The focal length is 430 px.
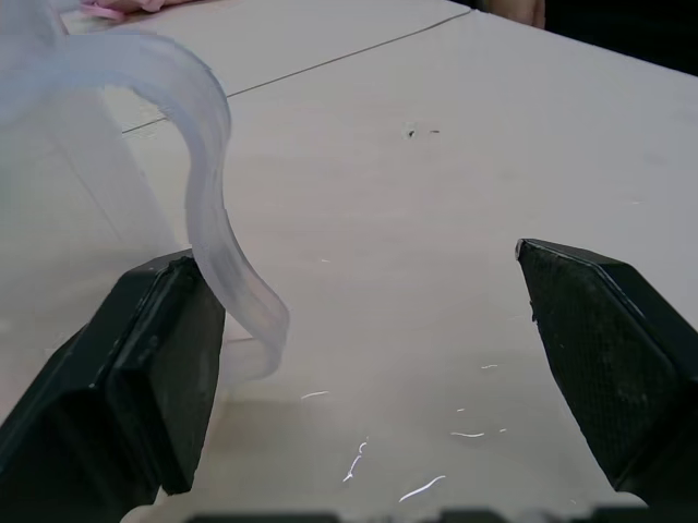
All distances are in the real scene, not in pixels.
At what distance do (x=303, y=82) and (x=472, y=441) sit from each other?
228 mm

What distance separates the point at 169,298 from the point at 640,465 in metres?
0.076

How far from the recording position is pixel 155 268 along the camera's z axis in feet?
0.235

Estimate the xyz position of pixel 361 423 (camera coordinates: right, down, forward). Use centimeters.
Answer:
(0.3, 4.1, 10.7)

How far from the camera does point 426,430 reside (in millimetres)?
103

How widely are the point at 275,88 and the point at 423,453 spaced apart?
0.745 feet

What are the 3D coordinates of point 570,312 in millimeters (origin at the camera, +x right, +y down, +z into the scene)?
(41, 10, 79)

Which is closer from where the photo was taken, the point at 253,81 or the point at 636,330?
the point at 636,330

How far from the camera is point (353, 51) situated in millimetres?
288

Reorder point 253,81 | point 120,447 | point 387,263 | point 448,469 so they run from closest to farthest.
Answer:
point 120,447, point 448,469, point 387,263, point 253,81

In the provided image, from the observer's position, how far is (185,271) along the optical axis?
0.072 meters

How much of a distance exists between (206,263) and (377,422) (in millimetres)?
60

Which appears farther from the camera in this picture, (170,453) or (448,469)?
(448,469)

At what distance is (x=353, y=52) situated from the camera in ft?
0.941

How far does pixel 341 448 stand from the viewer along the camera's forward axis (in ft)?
0.337

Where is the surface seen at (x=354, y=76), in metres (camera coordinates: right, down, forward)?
(0.003, -0.110, 0.257)

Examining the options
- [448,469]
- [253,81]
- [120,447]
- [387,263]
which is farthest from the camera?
[253,81]

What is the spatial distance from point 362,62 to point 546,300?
0.750ft

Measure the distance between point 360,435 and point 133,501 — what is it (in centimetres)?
5.5

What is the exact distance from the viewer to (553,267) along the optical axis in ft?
0.282

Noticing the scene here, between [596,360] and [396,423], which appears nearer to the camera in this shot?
[596,360]

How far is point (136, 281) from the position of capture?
0.224 ft

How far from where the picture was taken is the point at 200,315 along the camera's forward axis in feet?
0.242
